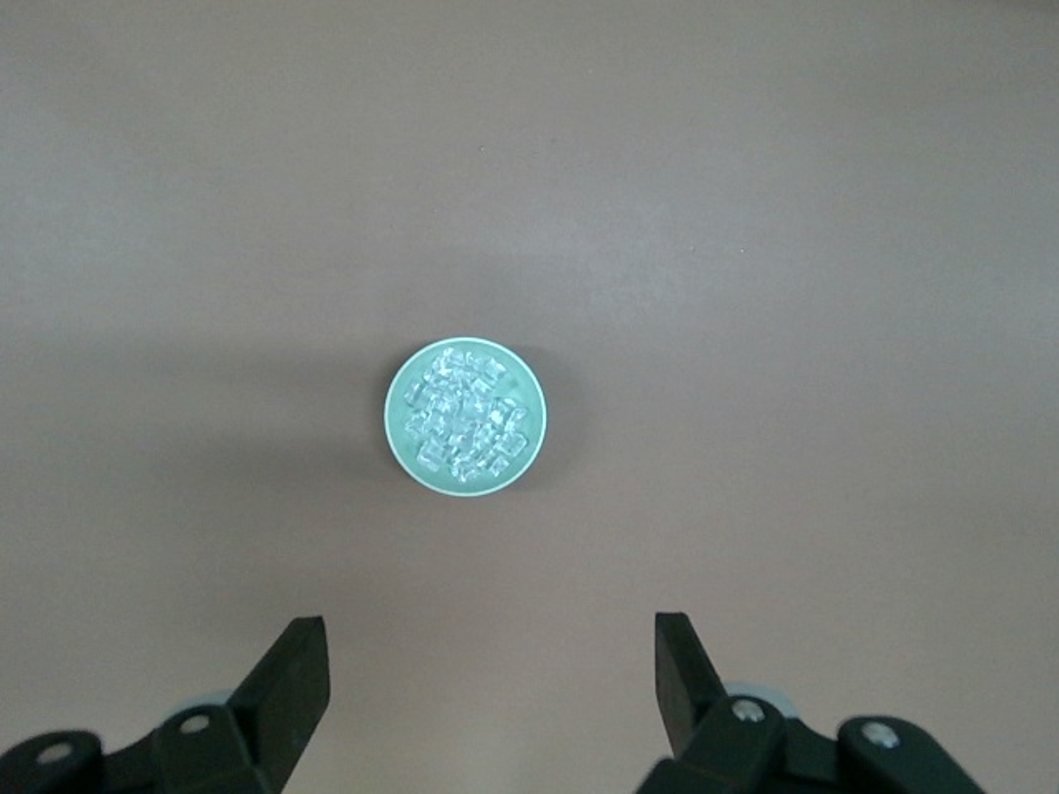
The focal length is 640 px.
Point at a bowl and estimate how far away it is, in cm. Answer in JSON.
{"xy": [520, 384], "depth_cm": 56.6}
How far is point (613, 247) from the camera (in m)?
0.57
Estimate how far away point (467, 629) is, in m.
0.62
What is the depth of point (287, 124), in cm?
54.3
